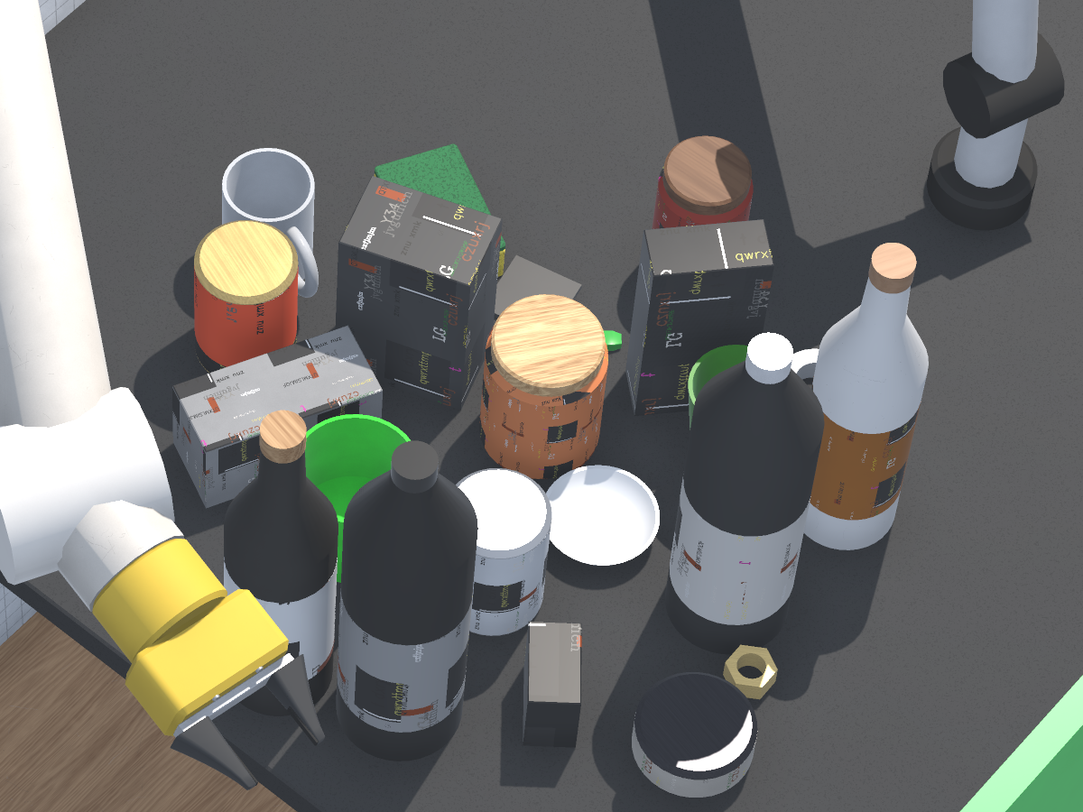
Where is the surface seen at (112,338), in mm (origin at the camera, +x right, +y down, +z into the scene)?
(-313, -49, 3326)

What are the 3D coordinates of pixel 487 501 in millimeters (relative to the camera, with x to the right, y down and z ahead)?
(-37, 65, 3135)

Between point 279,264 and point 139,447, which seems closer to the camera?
point 139,447

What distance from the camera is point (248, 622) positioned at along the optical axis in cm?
274.6

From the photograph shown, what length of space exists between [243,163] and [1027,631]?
2.166 feet

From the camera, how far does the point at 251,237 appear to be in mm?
3248

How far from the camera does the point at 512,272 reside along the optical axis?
11.069ft

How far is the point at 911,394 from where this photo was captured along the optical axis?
3.113 metres

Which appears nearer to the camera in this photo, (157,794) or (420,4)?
(420,4)

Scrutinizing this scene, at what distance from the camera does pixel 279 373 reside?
3228 mm

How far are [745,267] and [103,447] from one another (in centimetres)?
61.1

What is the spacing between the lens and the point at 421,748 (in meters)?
3.133

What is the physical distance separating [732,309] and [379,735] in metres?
0.396

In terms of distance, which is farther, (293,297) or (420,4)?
(420,4)

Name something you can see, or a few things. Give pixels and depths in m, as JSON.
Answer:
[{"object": "bottle", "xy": [286, 554], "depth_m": 2.994}]

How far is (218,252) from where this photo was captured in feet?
10.628

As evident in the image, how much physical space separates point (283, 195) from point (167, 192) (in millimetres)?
100

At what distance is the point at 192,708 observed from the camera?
8.899 feet
